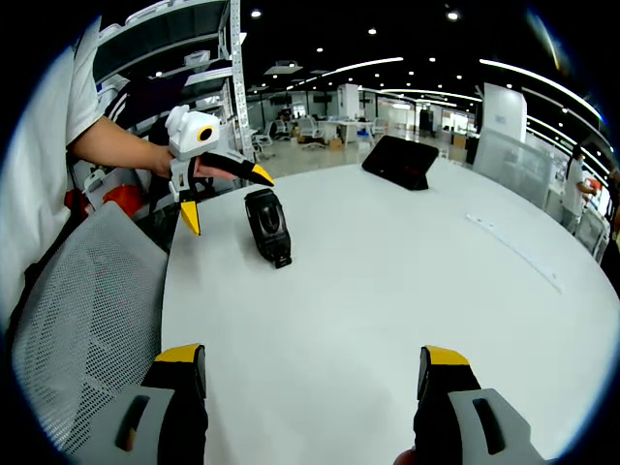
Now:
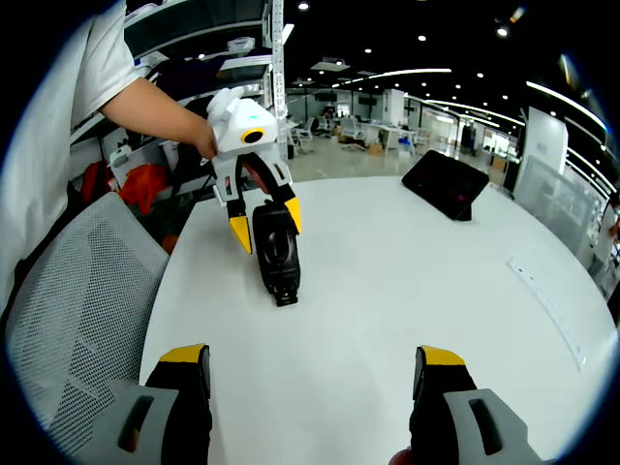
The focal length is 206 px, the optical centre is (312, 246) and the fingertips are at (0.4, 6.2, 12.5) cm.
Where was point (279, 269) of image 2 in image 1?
[273, 238]
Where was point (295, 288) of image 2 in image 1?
[288, 251]
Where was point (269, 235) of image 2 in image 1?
[264, 209]
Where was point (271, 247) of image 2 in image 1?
[266, 218]
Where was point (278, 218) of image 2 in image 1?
[267, 198]
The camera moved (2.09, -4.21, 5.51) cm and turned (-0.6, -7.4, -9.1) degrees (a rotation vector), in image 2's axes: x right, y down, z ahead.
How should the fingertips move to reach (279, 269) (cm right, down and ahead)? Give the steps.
In image 1: (273, 238)
Lens distortion: small
Without the rotation = (273, 238) rotated by (0.6, 7.4, 9.1) degrees = (302, 232)
Shift in y = 232 - 269 = -37 px
Pixels from centre = 232 - 246 = -14 px
Depth = (focal length × move down - pixels from centre × move ahead) / shift = (206 × (-4.21) - (-14) × 5.51) / (-37) = (-867.26 - (-77.14)) / (-37) = -790.12 / (-37) = 21.4 cm
Right of the camera = (x - centre x) × depth / focal length = (279 - 312) × 21.4 / 206 = -3.4 cm
Down from the camera = (y - centre y) × depth / focal length = (269 - 246) × 21.4 / 206 = 2.4 cm
From the fingertips = (right, down, depth) - fingertips = (-3.4, 2.4, 21.4) - (0.4, 6.2, 12.5) = (-3.8, -3.8, 8.9) cm
Would closing now pinch that exact spot? no
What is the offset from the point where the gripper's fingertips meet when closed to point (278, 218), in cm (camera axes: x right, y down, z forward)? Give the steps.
In image 1: (267, 198)
Lens distortion: small
Without the rotation = (267, 198) rotated by (0.6, 7.4, 9.1) degrees = (302, 192)
Shift in y = 192 - 218 = -26 px
Pixels from centre = 192 - 246 = -54 px
Depth = (focal length × move down - pixels from centre × move ahead) / shift = (206 × (-4.21) - (-54) × 5.51) / (-26) = (-867.26 - (-297.54)) / (-26) = -569.72 / (-26) = 21.9 cm
Right of the camera ≈ -3.7 cm
Down from the camera ≈ -3.1 cm
From the fingertips = (right, down, depth) - fingertips = (-3.7, -3.1, 21.9) - (0.4, 6.2, 12.5) = (-4.1, -9.3, 9.4) cm
Would closing now pinch that exact spot? no
